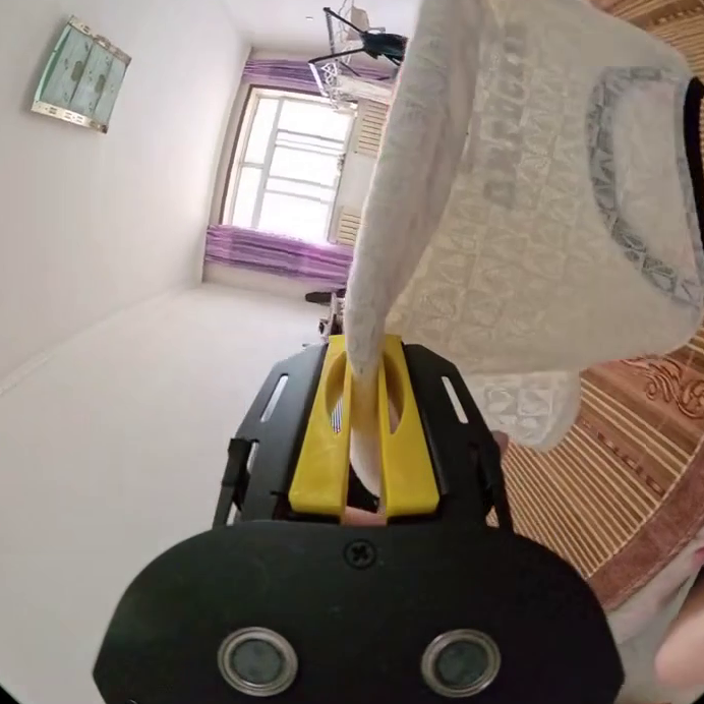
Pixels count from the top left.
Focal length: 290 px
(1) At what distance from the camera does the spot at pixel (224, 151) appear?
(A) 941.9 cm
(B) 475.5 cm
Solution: (B) 475.5 cm
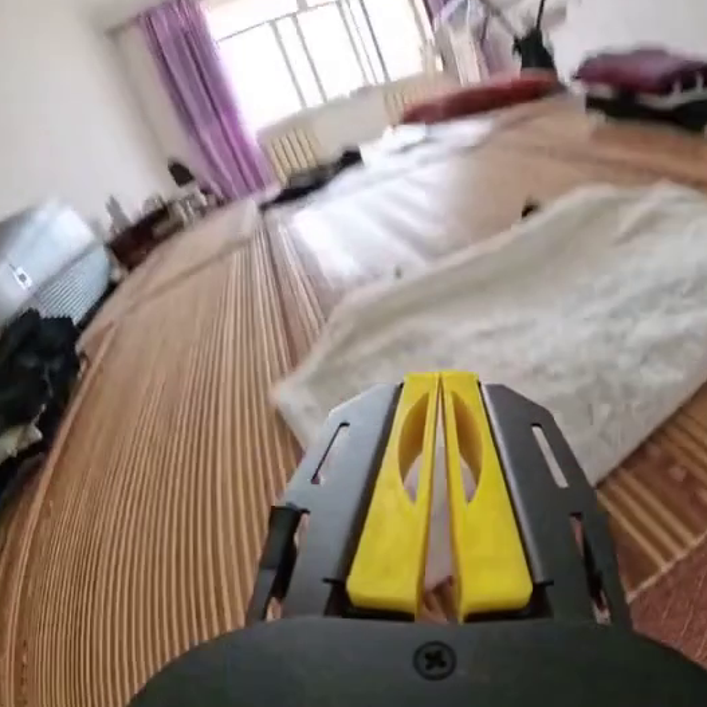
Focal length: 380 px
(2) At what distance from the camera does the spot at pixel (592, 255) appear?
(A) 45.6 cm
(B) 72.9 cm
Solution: (A) 45.6 cm
